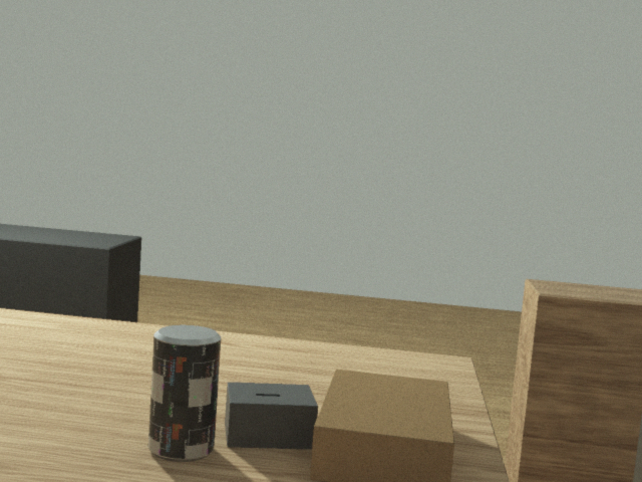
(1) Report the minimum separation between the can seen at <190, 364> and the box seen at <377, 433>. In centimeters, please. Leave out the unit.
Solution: 10.2
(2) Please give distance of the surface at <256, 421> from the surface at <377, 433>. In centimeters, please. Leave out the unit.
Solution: 14.1
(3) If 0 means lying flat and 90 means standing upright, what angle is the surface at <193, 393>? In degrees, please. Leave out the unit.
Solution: 90
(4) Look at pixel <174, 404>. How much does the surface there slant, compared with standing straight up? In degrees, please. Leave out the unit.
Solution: 0
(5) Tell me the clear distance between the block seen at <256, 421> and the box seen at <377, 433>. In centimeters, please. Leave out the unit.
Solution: 0.5
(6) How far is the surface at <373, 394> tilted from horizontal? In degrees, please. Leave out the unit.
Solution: 0
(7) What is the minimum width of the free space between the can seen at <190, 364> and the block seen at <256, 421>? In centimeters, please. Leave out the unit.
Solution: 1.5
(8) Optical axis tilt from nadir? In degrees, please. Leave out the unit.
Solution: 83
